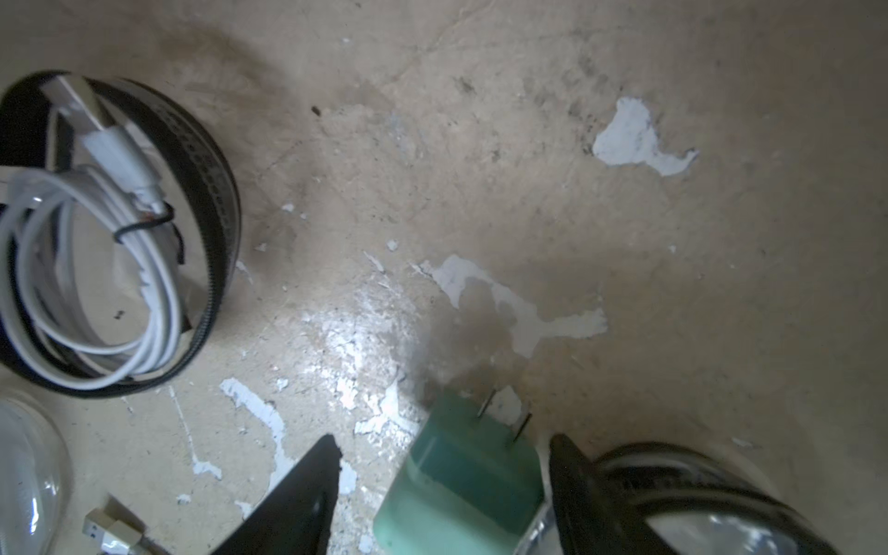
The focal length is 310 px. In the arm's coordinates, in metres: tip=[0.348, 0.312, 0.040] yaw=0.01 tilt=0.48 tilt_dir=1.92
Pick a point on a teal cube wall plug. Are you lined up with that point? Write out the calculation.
Teal cube wall plug: at (460, 485)
Going straight down, the gripper lands at: (444, 454)
Error right in the image ≈ 0.005 m
Error up in the image ≈ -0.008 m
Image right, in the arm's axes = (cos(yaw), sin(yaw)) = (cos(0.01), sin(0.01)) = (1.000, 0.010)
Image up, in the arm's axes = (-sin(yaw), cos(yaw)) = (-0.010, 1.000)
Move = error right × image right + error up × image up = 0.005 × (1.000, 0.010) + (-0.008) × (-0.010, 1.000) = (0.005, -0.008) m
New position = tip + move = (0.348, 0.312) + (0.005, -0.008) = (0.353, 0.304) m
Length of the move = √(0.005² + (-0.008)²) = 0.009 m
Lined up (within 0.02 m)? 0.009 < 0.02, so yes
